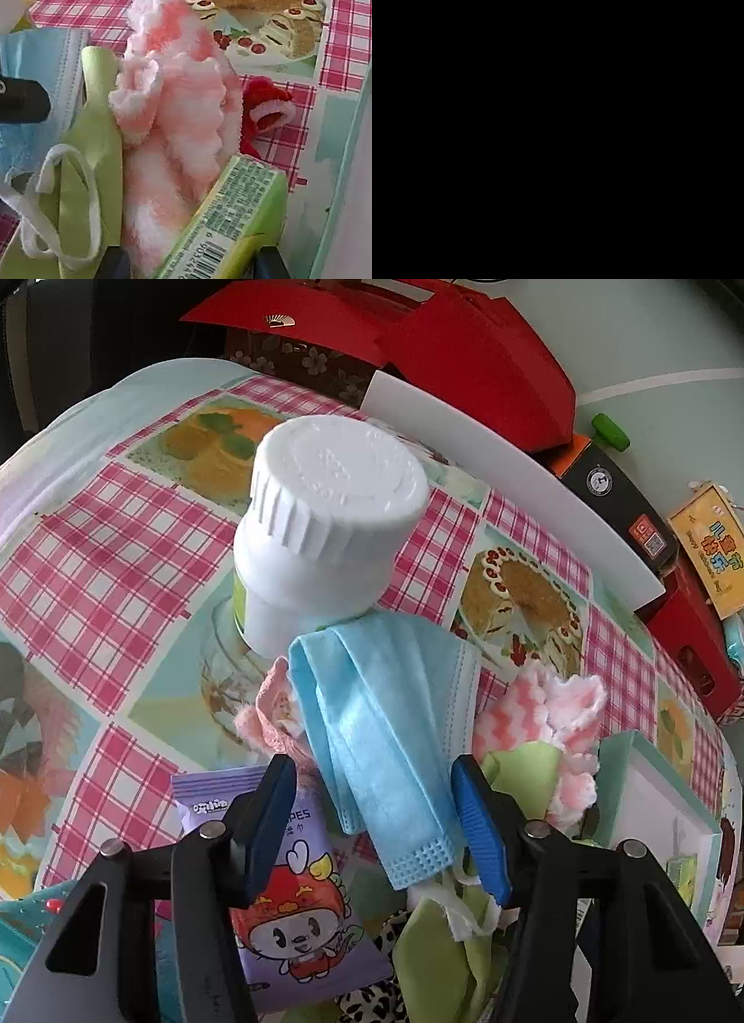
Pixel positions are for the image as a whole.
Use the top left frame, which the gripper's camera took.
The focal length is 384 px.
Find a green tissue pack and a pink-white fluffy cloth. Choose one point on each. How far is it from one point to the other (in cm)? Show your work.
Green tissue pack: at (218, 252), depth ≈ 11.0 cm
Pink-white fluffy cloth: at (175, 115), depth ≈ 14.7 cm
Difference across the image ≈ 4.6 cm
Depth difference = 14.7 − 11.0 = 3.7 cm
Distance = √(difference across the image² + depth difference²) = √(4.6² + 3.7²) = 5.9 cm
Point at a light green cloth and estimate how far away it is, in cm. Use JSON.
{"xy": [106, 158], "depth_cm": 14.0}
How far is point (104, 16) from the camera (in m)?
0.28
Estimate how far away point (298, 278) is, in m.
0.15
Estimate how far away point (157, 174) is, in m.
0.14
